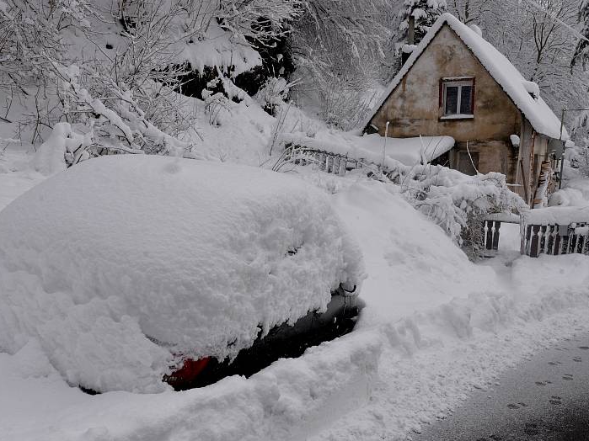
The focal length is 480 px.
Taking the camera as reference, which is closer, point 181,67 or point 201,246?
point 201,246

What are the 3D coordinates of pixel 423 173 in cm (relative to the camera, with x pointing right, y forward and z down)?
(270, 1001, -98)

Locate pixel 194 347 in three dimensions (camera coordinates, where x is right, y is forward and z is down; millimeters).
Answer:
(-492, 2378, 624)

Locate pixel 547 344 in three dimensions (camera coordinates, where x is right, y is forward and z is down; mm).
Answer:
(2748, 5174, 1352)

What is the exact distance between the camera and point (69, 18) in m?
11.3

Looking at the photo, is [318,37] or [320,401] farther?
[318,37]

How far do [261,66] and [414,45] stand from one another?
11.2 meters

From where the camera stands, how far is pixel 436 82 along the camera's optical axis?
56.5 feet

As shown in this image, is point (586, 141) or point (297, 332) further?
point (586, 141)

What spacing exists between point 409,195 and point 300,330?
6.75m

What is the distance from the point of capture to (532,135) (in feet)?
52.1

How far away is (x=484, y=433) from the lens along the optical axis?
128 inches

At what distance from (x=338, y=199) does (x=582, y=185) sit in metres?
19.0

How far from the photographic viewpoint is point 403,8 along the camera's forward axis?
25.3 metres

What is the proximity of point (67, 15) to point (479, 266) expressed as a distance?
394 inches

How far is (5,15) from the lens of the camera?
903 centimetres

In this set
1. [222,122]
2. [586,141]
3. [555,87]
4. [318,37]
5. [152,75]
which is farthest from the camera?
[555,87]

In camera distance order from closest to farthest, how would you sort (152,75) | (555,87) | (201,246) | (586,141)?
(201,246), (152,75), (586,141), (555,87)

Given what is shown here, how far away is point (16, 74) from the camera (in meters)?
10.1

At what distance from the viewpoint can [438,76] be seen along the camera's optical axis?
56.2 ft

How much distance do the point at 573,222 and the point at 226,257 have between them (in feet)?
29.3

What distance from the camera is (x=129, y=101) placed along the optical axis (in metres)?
8.26

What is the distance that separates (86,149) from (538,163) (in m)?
16.0
